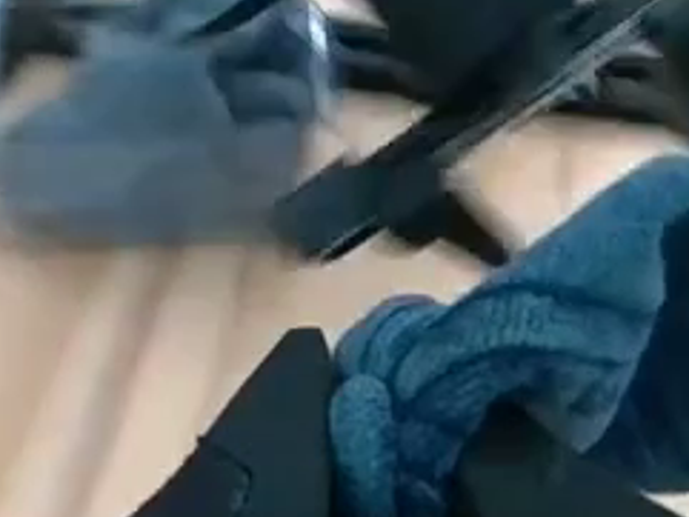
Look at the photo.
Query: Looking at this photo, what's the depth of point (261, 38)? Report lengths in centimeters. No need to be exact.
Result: about 55 cm
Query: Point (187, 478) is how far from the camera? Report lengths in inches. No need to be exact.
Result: about 3 in
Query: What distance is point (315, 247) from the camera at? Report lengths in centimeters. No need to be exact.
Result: about 29 cm
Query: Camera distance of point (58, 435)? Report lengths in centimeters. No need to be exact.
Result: about 50 cm
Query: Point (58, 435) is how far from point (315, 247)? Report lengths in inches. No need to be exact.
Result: about 11 in
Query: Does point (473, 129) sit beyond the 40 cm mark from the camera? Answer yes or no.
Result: no
